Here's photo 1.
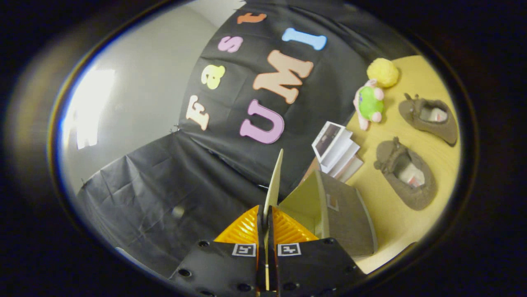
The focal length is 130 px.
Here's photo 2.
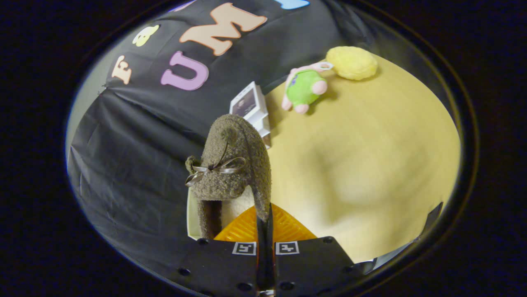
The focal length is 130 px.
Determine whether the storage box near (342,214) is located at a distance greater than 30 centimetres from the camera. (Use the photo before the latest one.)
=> nope
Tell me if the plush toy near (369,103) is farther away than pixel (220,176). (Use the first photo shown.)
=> nope
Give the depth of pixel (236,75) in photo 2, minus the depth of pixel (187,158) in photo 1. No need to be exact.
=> -33 centimetres
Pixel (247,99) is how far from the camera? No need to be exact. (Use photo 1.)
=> 88 centimetres
